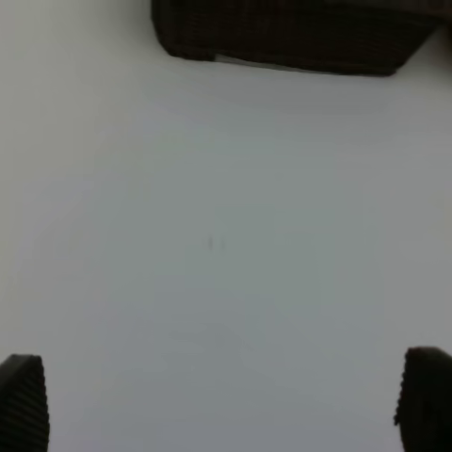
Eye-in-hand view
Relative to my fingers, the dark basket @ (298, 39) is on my right.
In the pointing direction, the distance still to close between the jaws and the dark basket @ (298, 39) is 0.426 metres.
